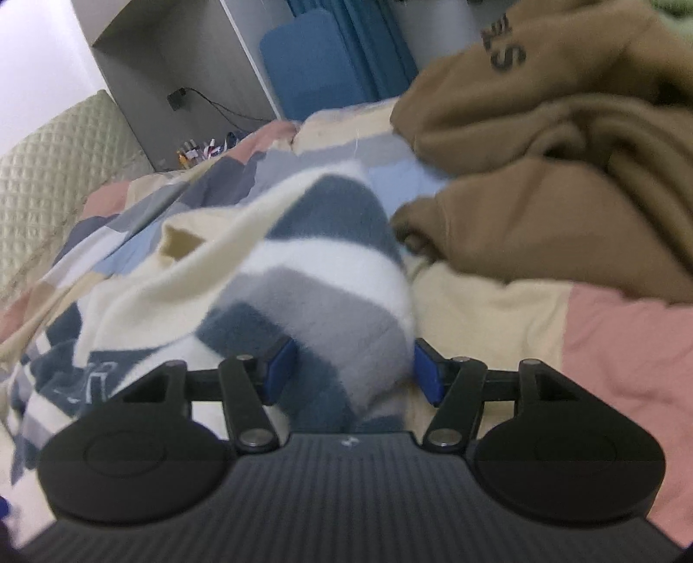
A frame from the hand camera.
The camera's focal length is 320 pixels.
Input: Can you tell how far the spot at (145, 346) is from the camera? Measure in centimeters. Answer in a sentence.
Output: The distance between the lens and the spot at (145, 346) is 25.3cm.
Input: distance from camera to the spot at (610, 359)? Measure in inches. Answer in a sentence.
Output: Along the camera's viewing axis, the spot at (610, 359) is 4.7in out.
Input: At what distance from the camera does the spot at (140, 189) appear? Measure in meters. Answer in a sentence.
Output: Along the camera's viewing axis, the spot at (140, 189) is 0.693m out.
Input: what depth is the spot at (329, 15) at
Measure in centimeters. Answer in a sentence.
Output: Looking through the camera, the spot at (329, 15) is about 99.3cm away.
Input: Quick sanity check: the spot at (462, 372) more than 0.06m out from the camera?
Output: Yes.
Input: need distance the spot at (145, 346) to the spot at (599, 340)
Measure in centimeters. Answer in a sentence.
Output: Between the spot at (145, 346) and the spot at (599, 340), the distance is 35.3cm.
